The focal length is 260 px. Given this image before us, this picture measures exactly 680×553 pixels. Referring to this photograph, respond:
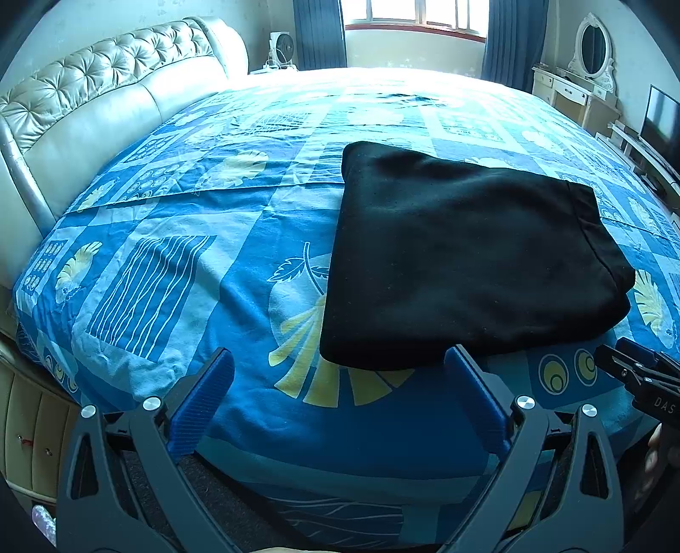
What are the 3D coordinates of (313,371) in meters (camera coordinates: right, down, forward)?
(-0.017, 0.065, 0.167)

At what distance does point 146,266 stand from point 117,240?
0.135 m

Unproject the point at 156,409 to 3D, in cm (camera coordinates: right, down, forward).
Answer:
(-5.7, 4.2, 6.0)

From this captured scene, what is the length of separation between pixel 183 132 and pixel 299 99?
375mm

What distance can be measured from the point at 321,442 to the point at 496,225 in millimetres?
210

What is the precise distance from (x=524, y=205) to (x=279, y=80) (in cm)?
131.2

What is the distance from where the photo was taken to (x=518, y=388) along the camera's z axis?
5.69 inches

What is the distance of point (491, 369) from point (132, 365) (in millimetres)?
297

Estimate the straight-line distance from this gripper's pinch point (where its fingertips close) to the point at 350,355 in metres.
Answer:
0.018

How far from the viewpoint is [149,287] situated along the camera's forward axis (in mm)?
233

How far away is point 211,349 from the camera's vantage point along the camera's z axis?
182 mm

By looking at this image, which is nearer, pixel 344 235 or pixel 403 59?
pixel 344 235

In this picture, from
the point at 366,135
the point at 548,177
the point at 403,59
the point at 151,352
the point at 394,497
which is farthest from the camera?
the point at 403,59

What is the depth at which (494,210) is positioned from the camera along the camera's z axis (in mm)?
200

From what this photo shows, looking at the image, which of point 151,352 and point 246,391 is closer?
point 246,391

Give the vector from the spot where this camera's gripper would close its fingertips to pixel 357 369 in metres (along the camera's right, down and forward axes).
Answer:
(0.013, 0.028, 0.037)

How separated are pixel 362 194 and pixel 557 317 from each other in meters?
0.181

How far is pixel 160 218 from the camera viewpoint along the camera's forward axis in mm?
319

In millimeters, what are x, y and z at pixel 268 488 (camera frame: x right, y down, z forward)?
(-46, 138, 125)

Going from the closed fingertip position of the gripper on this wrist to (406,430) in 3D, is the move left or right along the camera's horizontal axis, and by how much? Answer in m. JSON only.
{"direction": "right", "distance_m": 0.042}

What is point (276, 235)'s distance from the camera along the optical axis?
0.856ft

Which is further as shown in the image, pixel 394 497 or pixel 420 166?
pixel 420 166

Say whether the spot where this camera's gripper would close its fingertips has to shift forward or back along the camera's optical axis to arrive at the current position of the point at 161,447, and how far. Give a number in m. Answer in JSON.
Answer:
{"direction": "back", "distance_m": 0.085}

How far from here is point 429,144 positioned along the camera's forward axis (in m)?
0.391

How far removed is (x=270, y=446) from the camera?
0.139 meters

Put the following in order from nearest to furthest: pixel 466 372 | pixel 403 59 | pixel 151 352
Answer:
pixel 466 372 → pixel 151 352 → pixel 403 59

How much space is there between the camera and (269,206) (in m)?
0.301
